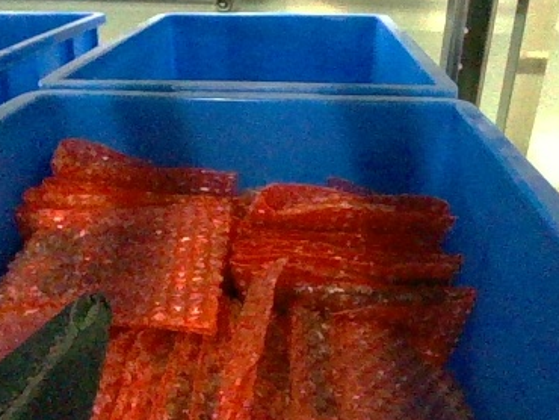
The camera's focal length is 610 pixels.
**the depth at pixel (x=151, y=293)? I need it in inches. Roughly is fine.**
14

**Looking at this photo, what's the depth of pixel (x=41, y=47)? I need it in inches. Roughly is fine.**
28

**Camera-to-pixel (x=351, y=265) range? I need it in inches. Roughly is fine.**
15

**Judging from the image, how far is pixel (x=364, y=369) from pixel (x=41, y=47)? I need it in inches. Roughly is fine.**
22

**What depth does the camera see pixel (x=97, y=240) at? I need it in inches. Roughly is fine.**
15

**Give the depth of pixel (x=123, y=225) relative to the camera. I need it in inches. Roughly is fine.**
16

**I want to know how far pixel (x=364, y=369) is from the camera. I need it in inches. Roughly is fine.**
13

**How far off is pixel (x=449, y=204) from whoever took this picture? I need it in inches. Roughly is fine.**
17

